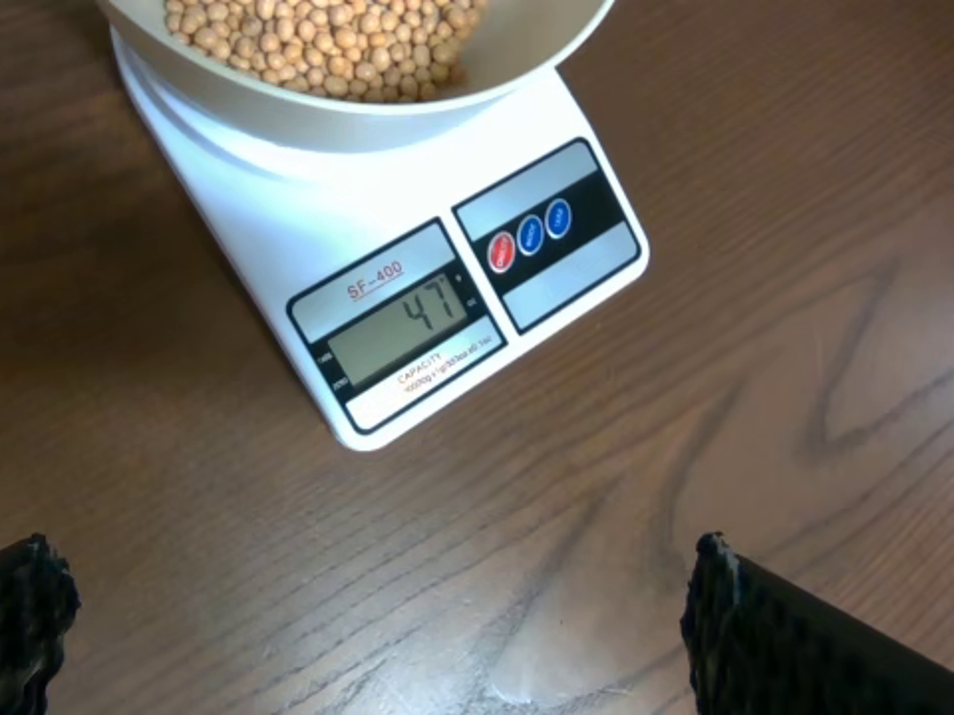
the scale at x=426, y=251 horizontal side vs hand	right
